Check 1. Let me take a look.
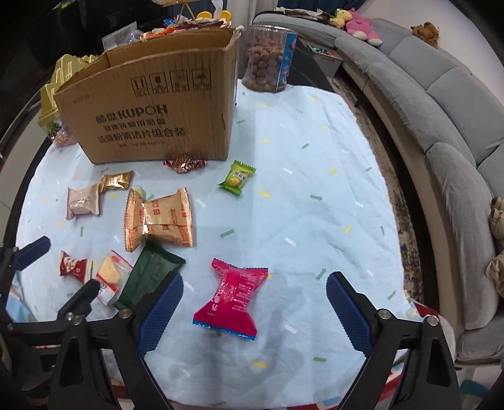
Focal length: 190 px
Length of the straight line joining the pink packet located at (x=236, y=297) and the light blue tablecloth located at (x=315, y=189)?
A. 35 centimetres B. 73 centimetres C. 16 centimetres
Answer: C.
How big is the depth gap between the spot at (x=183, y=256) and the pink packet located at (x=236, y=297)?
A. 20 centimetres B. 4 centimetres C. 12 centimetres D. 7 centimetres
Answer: B.
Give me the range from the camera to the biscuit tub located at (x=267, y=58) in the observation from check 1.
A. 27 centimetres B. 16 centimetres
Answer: A.
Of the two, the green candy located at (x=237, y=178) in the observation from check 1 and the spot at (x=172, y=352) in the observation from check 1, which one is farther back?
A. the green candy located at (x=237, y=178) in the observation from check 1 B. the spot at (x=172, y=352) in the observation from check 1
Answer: A.
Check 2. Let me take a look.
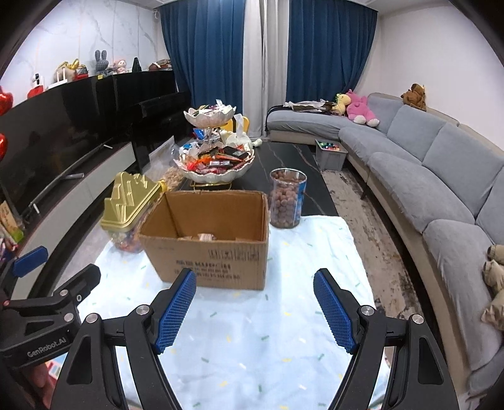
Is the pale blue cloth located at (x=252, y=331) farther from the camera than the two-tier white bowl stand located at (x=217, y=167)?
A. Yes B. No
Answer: B.
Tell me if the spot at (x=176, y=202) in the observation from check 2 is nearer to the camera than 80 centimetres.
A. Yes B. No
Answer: A.
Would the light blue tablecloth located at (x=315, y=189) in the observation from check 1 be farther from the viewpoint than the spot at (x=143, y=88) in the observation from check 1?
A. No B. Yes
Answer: B.
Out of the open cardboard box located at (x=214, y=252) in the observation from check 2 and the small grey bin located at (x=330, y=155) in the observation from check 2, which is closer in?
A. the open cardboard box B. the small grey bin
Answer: A.
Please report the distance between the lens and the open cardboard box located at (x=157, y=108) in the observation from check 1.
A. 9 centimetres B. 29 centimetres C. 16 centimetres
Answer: C.
